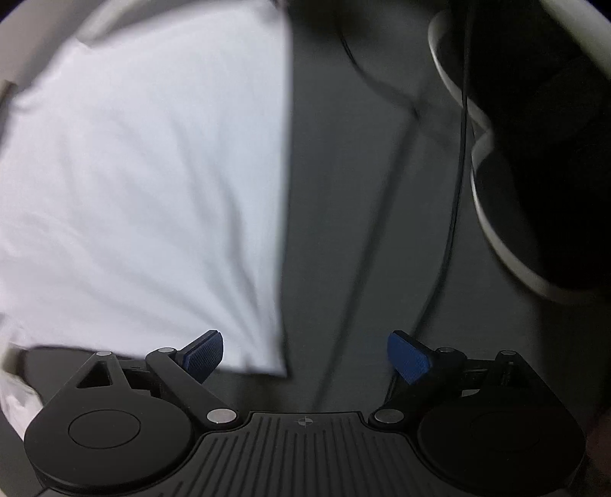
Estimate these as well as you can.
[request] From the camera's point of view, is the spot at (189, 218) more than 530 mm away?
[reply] No.
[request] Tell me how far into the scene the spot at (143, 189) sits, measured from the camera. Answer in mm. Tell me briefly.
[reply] Seen from the camera, the spot at (143, 189) lies at a depth of 257 mm.
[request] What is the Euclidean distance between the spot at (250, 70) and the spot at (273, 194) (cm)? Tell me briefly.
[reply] The Euclidean distance from the spot at (250, 70) to the spot at (273, 194) measures 16.1 cm.
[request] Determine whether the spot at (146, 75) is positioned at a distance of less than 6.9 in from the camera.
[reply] No.
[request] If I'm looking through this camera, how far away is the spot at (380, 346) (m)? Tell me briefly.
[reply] From the lens, the spot at (380, 346) is about 0.222 m away.
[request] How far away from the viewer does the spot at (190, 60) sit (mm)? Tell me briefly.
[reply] The range from the camera to the spot at (190, 60) is 282 mm.
